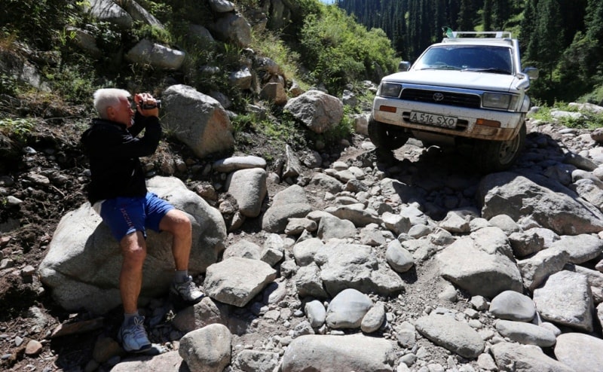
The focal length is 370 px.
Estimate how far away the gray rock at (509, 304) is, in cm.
299.8
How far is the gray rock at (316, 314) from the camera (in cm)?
301.2
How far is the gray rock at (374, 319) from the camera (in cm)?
285.2
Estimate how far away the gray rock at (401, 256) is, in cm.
352.9
